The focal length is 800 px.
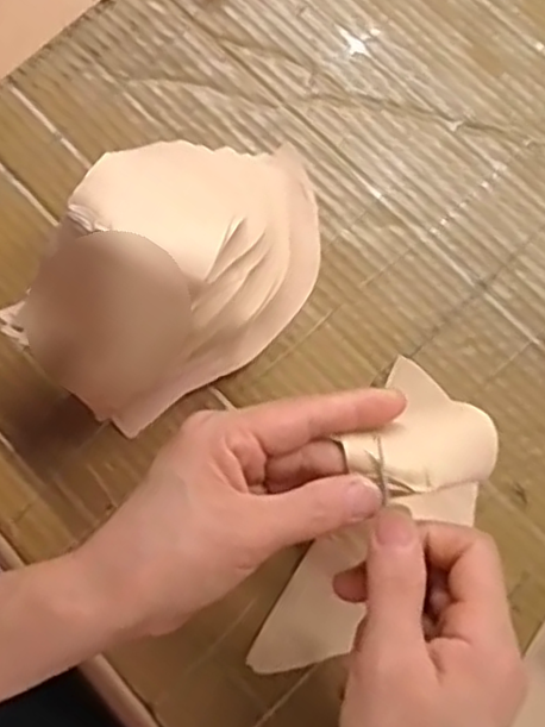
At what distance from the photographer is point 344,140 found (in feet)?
1.563

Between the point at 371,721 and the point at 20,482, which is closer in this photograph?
the point at 371,721

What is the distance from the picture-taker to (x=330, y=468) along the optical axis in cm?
33.8

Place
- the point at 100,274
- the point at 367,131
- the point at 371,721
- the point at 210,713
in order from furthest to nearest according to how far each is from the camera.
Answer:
the point at 367,131, the point at 210,713, the point at 100,274, the point at 371,721

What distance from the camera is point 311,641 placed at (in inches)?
16.70

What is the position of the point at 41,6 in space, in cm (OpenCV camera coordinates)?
(-15.5, -23.9, 50.7)

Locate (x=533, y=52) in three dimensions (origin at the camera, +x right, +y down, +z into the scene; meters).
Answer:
(0.161, -0.193, 0.488)

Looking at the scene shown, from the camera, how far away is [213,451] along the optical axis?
1.060 feet

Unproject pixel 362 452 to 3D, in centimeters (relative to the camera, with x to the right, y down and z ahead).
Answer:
(3.6, 3.5, 33.4)

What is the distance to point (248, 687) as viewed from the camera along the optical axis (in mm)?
423

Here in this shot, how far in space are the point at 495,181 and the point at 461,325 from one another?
3.56 inches

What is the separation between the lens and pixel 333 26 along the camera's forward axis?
487mm

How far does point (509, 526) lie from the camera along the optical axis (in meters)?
0.441

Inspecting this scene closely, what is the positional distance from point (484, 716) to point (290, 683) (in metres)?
0.144

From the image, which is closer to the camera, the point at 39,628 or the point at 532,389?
the point at 39,628

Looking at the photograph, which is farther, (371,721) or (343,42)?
(343,42)

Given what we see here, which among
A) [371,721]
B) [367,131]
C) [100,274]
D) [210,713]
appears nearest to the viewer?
[371,721]

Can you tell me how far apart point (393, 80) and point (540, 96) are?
0.295ft

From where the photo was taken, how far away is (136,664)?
421 millimetres

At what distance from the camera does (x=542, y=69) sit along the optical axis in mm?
488

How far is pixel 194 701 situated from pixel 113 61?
14.41 inches

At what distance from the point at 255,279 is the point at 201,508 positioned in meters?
0.136

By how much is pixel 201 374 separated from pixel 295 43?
0.218m
